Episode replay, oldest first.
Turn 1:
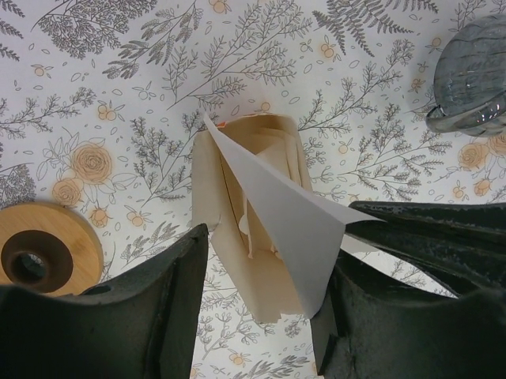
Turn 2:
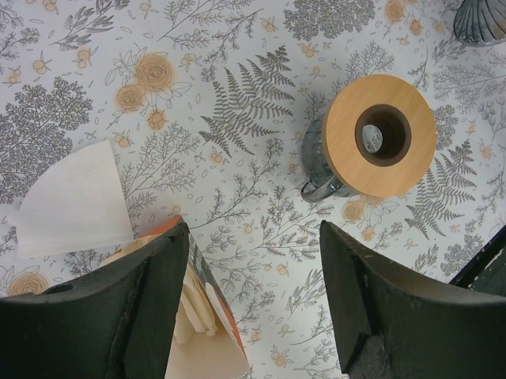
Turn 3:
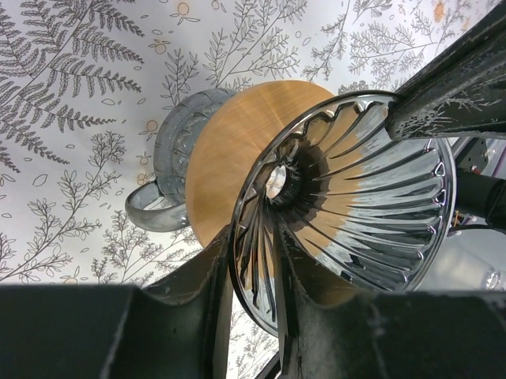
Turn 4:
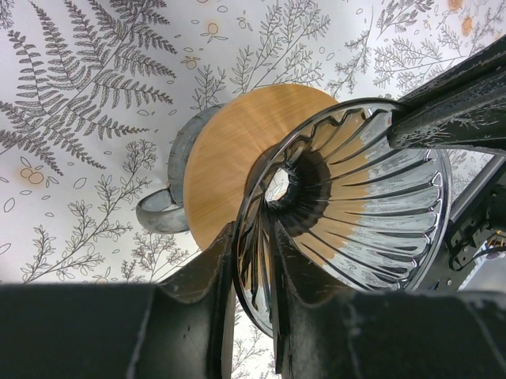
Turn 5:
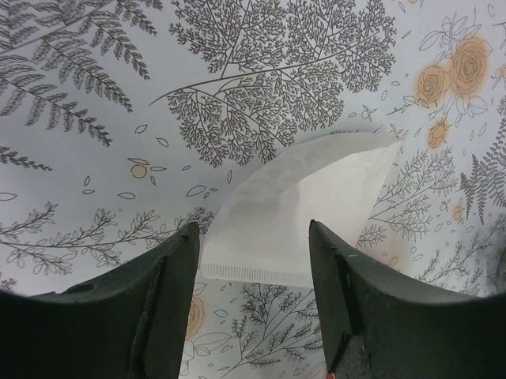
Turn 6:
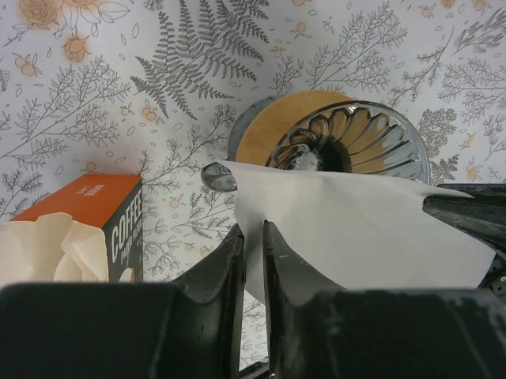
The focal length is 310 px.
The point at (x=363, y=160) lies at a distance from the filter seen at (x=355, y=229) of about 8 centimeters.
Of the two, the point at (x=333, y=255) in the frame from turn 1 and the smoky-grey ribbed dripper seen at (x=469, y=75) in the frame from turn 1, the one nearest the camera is the point at (x=333, y=255) in the frame from turn 1.
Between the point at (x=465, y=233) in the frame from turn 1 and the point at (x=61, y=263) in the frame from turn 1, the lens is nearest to the point at (x=465, y=233) in the frame from turn 1.
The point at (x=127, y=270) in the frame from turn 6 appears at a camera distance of 27 centimeters.
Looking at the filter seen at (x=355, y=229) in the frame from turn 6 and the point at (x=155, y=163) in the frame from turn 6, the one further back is the point at (x=155, y=163) in the frame from turn 6.
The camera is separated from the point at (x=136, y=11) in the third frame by 21 centimeters.
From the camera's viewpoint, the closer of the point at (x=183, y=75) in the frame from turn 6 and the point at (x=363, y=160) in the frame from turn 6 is the point at (x=363, y=160) in the frame from turn 6.
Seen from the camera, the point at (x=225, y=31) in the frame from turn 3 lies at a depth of 25 centimeters.
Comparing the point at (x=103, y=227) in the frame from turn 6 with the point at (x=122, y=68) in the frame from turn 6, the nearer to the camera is the point at (x=103, y=227) in the frame from turn 6.
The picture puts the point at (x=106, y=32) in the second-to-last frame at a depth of 14 centimeters.
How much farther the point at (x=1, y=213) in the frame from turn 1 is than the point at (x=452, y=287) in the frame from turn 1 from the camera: 19 centimeters.
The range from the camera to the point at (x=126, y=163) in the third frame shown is 23 centimeters.
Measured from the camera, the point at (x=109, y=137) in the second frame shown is 35 centimeters away.
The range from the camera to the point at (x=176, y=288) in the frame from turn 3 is 7 centimeters.
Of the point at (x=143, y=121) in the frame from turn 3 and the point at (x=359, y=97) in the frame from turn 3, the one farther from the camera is the point at (x=143, y=121) in the frame from turn 3.
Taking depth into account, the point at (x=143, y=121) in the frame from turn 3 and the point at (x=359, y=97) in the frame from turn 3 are 17 centimeters apart.
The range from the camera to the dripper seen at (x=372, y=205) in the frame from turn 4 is 17 centimeters.
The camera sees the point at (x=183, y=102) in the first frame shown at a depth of 30 centimeters.
